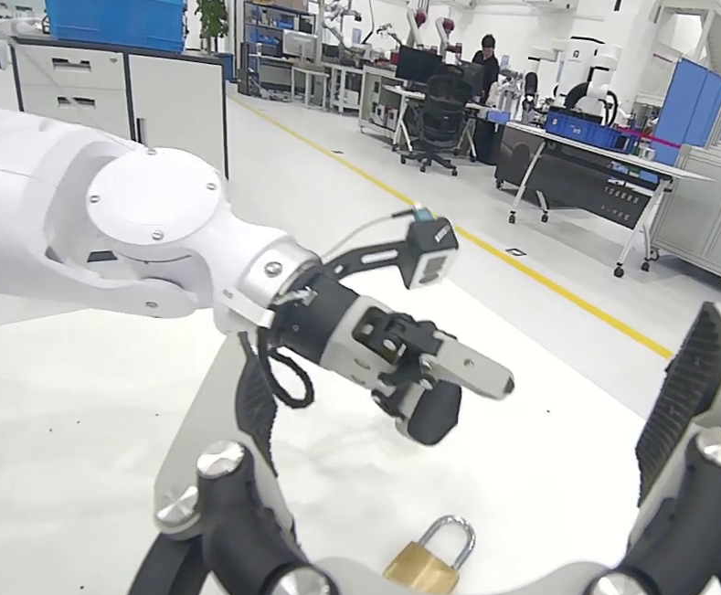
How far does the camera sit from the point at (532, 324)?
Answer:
About 2.078 m.
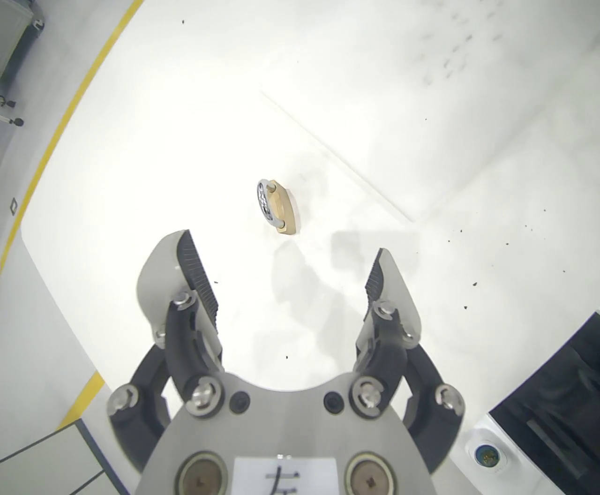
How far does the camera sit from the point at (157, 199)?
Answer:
About 0.258 m.
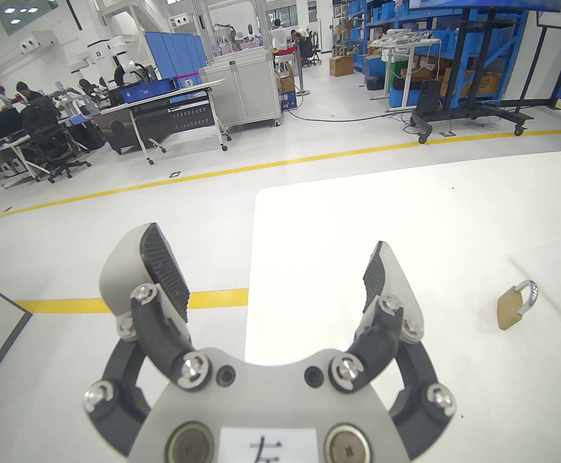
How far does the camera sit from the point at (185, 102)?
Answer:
About 2.511 m.
